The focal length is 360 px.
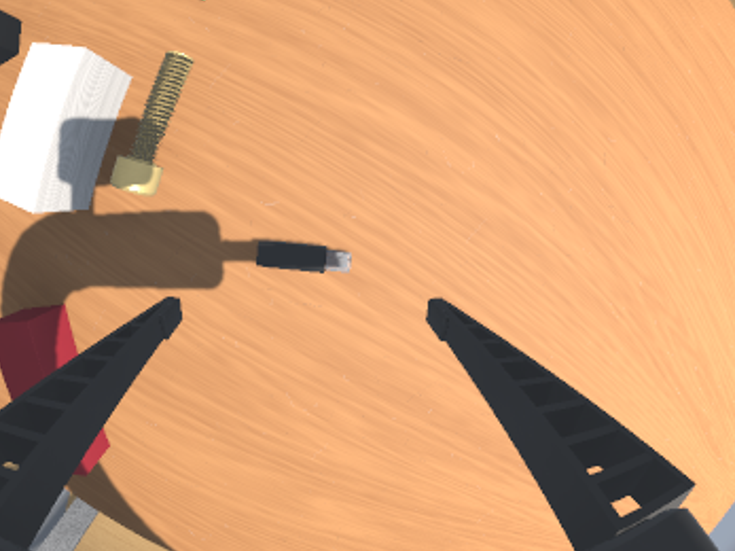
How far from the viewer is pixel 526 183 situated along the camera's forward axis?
23.3 centimetres

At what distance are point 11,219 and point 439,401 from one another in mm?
366

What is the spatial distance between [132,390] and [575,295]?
1.146ft

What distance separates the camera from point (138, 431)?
0.745 feet

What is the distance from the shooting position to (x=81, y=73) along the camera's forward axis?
0.13 metres

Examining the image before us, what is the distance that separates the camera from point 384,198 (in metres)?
0.22

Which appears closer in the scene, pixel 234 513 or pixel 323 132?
pixel 323 132

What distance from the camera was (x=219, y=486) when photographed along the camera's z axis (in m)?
0.25

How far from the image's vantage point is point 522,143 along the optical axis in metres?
0.23

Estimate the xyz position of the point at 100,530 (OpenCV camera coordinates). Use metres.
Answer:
(-1.452, 1.512, 1.286)

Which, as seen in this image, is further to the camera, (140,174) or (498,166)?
(498,166)

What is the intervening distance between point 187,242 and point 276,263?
0.202 ft

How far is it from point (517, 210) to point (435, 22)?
5.52 inches

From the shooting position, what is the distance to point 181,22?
17.8 centimetres

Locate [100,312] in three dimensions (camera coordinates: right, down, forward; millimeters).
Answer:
(-189, 27, 206)

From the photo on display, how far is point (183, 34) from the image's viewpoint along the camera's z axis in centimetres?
18.0
